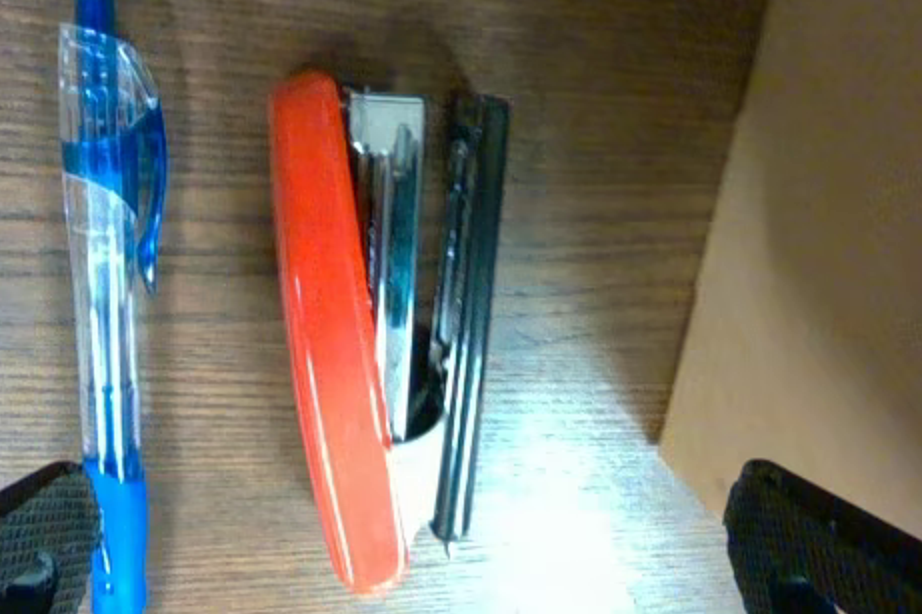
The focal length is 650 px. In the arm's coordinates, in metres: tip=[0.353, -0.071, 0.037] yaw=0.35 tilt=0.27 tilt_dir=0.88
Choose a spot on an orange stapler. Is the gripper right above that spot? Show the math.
Orange stapler: pixel (349, 383)
Where the gripper would land: (381, 399)
Offset right in the image ≈ -0.006 m
Offset up in the image ≈ 0.004 m
Image right, in the arm's axes = (cos(yaw), sin(yaw)) = (cos(0.35), sin(0.35)) = (0.939, 0.343)
Image up, in the arm's axes = (-sin(yaw), cos(yaw)) = (-0.343, 0.939)
Move = offset right * image right + offset up * image up = -0.006 * (0.939, 0.343) + 0.004 * (-0.343, 0.939) = (-0.007, 0.002) m
New position = tip + move = (0.353, -0.071) + (-0.007, 0.002) = (0.346, -0.069) m
Distance to move = sqrt((-0.007)^2 + 0.002^2) = 0.007 m
Lined up (within 0.02 m)? 0.007 < 0.02, so yes
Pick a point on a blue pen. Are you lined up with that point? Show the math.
Blue pen: pixel (107, 363)
Where the gripper would land: (381, 399)
Offset right in the image ≈ -0.049 m
Offset up in the image ≈ 0.006 m
Image right, in the arm's axes = (cos(yaw), sin(yaw)) = (cos(0.35), sin(0.35)) = (0.939, 0.343)
Image up, in the arm's axes = (-sin(yaw), cos(yaw)) = (-0.343, 0.939)
Move = offset right * image right + offset up * image up = -0.049 * (0.939, 0.343) + 0.006 * (-0.343, 0.939) = (-0.048, -0.011) m
New position = tip + move = (0.353, -0.071) + (-0.048, -0.011) = (0.305, -0.082) m
Distance to move = sqrt((-0.048)^2 + (-0.011)^2) = 0.049 m
Lined up (within 0.02 m)? 0.049 >= 0.02, so no
